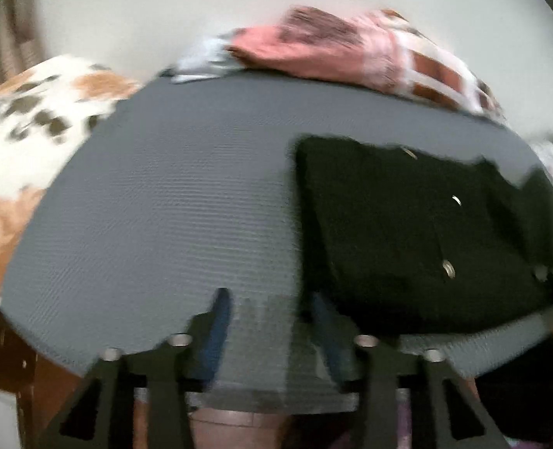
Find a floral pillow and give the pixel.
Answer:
(11, 133)

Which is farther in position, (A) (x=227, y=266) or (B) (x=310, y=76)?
(B) (x=310, y=76)

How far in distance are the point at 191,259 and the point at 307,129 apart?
0.716 ft

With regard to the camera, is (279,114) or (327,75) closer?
(279,114)

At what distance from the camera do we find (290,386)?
120 millimetres

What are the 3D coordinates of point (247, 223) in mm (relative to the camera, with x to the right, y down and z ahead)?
(-24, -1, 195)

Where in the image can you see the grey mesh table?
[177,210]

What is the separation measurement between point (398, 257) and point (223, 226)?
5.30 inches

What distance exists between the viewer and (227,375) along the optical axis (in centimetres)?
12.3

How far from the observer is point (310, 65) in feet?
1.266

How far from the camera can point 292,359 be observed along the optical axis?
0.432 ft

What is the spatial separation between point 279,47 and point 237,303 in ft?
1.557

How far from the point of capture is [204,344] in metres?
0.068

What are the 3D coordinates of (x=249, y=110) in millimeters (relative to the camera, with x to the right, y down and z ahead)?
(-38, -169, 322)

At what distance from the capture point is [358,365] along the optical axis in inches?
2.61

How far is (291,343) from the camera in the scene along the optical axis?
0.138m

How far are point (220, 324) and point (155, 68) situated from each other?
712 mm

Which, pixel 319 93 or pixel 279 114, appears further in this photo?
pixel 319 93

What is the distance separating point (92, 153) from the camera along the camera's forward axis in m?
0.271
